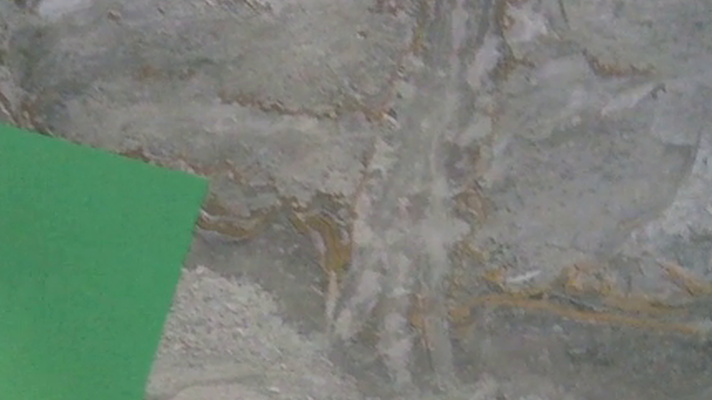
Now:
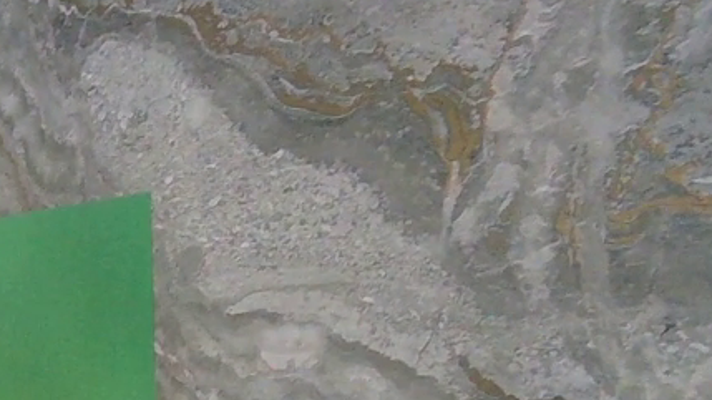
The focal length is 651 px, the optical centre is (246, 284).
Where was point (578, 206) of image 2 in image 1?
[425, 304]
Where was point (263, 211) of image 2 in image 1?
[189, 318]
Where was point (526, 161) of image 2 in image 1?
[385, 269]
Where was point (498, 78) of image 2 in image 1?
[359, 203]
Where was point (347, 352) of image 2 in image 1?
out of view
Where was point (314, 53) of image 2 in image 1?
[222, 187]
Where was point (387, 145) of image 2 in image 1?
[281, 259]
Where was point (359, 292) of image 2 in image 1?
[267, 383]
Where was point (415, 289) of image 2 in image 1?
[310, 378]
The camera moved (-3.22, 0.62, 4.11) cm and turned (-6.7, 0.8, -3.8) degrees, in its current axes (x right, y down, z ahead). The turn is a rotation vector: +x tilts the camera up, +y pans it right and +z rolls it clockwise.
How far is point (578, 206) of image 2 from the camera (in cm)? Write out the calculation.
Match in image 1: (425, 304)
Lens distortion: small
Without the rotation = (425, 304) rotated by (6.7, -0.8, 3.8) degrees = (416, 239)
Parallax in x = 416 − 578 = -162 px
Pixels from centre = 416 − 246 = 170 px
Depth = (focal length × move right − pixels from centre × move ahead) / parallax = (651 × (-3.22) − 170 × 4.11) / (-162) = (-2096.22 − 698.7) / (-162) = -2794.92 / (-162) = 17.3 cm
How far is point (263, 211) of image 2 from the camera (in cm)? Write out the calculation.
Match in image 1: (189, 318)
Lens distortion: small
Without the rotation = (189, 318) rotated by (6.7, -0.8, 3.8) degrees = (180, 238)
Parallax in x = 180 − 263 = -83 px
Pixels from centre = 180 − 246 = -66 px
Depth = (focal length × move right − pixels from centre × move ahead) / parallax = (651 × (-3.22) − (-66) × 4.11) / (-83) = (-2096.22 − (-271.26)) / (-83) = -1824.96 / (-83) = 22.0 cm
